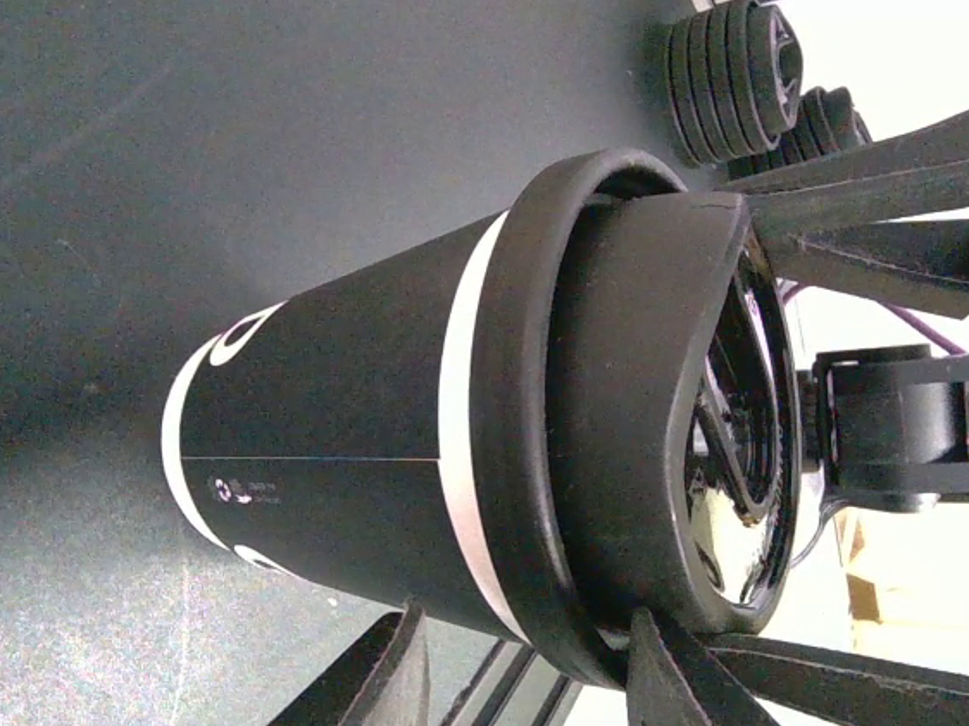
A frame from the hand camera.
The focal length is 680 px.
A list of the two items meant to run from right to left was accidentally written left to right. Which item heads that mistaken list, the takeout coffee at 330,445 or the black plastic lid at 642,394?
the takeout coffee
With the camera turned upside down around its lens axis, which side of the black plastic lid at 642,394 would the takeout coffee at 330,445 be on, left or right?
right
